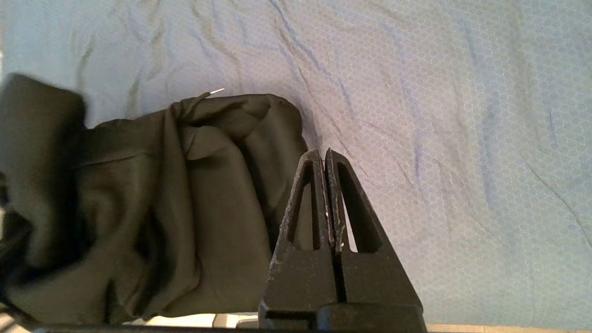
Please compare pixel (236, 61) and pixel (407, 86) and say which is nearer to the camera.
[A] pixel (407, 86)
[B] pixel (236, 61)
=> [A] pixel (407, 86)
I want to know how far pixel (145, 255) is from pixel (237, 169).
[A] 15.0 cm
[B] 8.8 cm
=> [A] 15.0 cm
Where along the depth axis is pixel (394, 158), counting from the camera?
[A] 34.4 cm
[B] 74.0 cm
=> [A] 34.4 cm
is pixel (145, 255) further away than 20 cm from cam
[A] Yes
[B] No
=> [A] Yes
